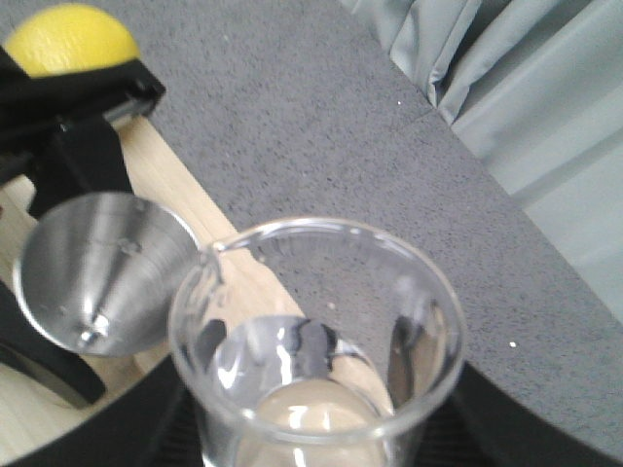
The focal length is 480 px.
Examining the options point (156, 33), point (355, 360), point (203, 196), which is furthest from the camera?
point (156, 33)

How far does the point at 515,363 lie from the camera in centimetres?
40.7

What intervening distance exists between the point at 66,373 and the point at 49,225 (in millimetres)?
42

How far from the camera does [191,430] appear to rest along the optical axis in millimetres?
87

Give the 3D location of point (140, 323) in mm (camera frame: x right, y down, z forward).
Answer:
(-49, 28, 136)

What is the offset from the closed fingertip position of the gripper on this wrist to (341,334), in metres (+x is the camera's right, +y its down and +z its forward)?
(0.006, -0.002, 0.011)

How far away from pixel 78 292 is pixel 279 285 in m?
0.059

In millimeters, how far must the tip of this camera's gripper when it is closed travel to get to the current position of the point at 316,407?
13

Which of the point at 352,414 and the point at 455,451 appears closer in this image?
the point at 455,451

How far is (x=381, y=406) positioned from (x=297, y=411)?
21 millimetres

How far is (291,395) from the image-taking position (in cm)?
11.8

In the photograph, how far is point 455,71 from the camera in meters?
0.514

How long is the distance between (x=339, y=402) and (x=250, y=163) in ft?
0.878

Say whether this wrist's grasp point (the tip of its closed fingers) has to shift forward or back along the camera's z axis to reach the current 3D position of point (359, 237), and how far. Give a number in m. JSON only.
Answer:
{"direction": "back", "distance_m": 0.023}

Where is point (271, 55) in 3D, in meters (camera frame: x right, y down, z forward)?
(-0.041, -0.154, 0.441)

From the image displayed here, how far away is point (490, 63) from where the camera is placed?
47.6cm

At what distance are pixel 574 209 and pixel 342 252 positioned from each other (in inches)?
20.01

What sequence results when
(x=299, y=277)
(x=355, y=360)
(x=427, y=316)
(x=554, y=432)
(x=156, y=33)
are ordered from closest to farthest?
(x=554, y=432)
(x=427, y=316)
(x=355, y=360)
(x=299, y=277)
(x=156, y=33)

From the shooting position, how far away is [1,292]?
0.130 metres

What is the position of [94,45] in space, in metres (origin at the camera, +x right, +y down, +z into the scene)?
(-0.111, -0.090, 0.242)

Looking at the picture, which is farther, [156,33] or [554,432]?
[156,33]

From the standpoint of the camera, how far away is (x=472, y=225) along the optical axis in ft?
1.550

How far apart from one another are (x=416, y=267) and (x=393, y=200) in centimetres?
34.7

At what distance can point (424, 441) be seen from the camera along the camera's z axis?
94 millimetres

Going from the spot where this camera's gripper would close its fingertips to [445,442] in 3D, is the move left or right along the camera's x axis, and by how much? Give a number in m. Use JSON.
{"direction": "right", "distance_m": 0.022}

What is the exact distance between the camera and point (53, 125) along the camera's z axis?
152mm

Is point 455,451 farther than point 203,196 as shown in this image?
No
